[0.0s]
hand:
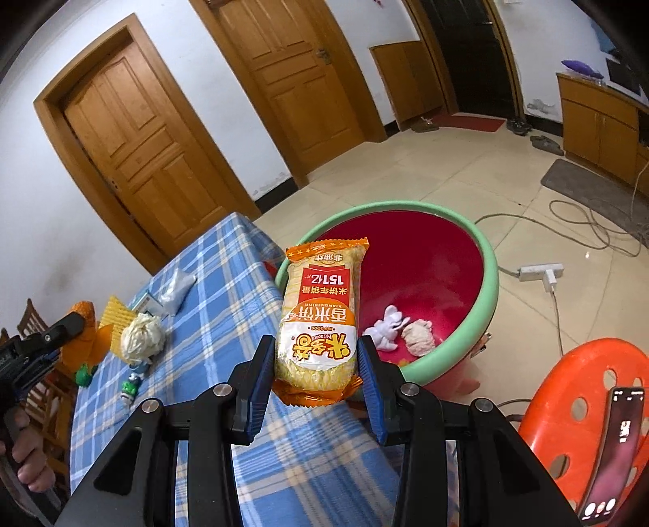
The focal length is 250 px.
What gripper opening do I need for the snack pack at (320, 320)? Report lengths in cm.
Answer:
~3.6cm
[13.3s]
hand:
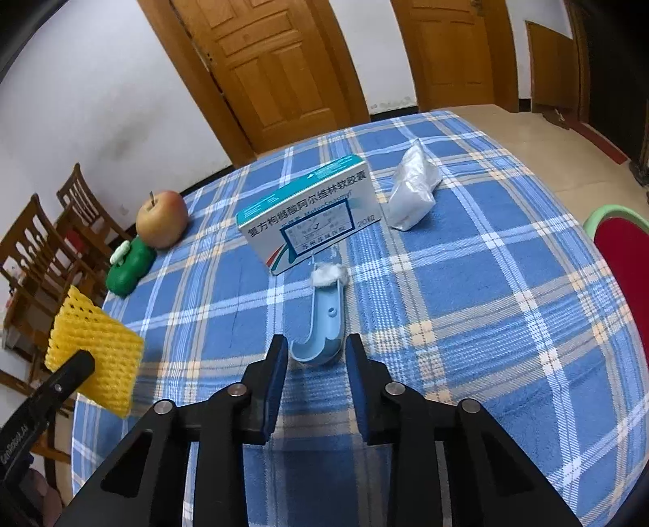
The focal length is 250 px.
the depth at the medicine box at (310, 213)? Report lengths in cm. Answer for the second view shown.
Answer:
~15.3cm
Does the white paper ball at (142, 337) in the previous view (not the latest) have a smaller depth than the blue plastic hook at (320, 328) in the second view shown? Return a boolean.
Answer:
false
